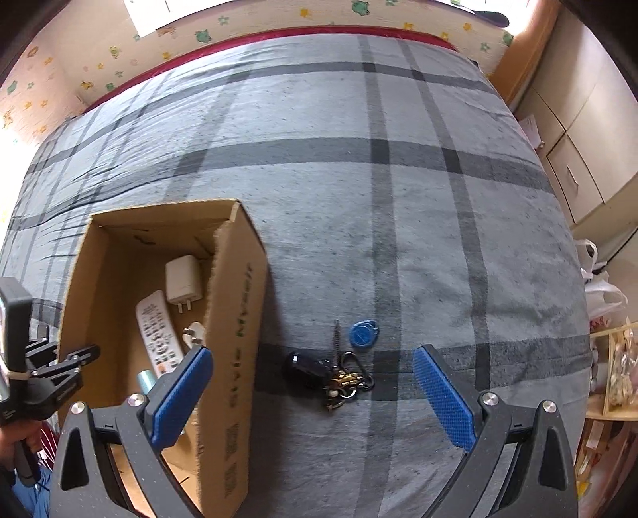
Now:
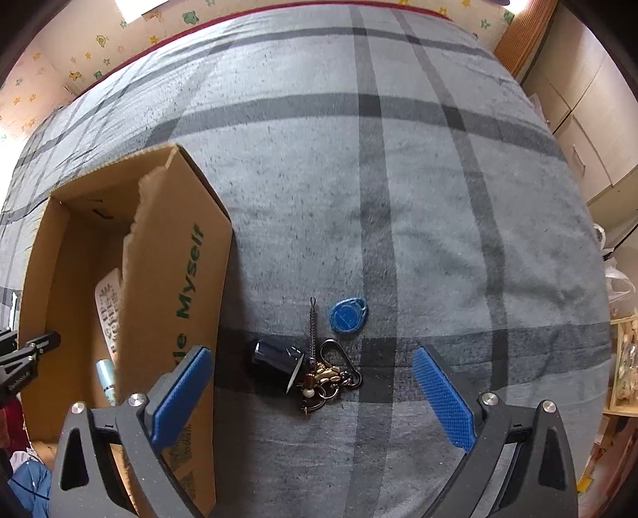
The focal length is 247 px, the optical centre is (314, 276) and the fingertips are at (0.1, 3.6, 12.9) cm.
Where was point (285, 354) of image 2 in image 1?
[316, 363]
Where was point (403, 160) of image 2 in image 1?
[407, 205]
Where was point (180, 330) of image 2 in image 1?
[236, 346]
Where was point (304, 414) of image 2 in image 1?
[329, 411]
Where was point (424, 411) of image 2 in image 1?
[422, 407]
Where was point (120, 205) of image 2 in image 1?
[166, 235]
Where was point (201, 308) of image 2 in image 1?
[249, 328]
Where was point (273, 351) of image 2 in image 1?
[306, 361]
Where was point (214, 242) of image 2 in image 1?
[258, 275]
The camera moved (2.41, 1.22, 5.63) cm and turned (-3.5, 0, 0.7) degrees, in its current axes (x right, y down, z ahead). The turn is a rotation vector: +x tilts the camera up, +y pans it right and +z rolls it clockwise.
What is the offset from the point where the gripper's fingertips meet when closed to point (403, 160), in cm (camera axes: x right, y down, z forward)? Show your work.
Same point in image 1: (407, 205)
Lens distortion: too large to triangulate
Depth ≈ 22.4 cm
Right of the camera ≈ 9.3 cm
Down from the camera ≈ -12.1 cm
From the fingertips = (right, down, depth) - fingertips = (9.3, -12.1, 22.4) - (0.1, 3.6, 12.9) = (9.2, -15.7, 9.5) cm
Would the fingertips close on that exact spot? no
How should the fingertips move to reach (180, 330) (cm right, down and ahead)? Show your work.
Same point in image 1: (236, 346)
Lens distortion: too large to triangulate
Depth ≈ 14.3 cm
Right of the camera ≈ -8.9 cm
Down from the camera ≈ 3.6 cm
From the fingertips = (right, down, depth) - fingertips = (-8.9, 3.6, 14.3) - (0.1, 3.6, 12.9) = (-9.0, 0.0, 1.4) cm
Would the fingertips close on that exact spot? no
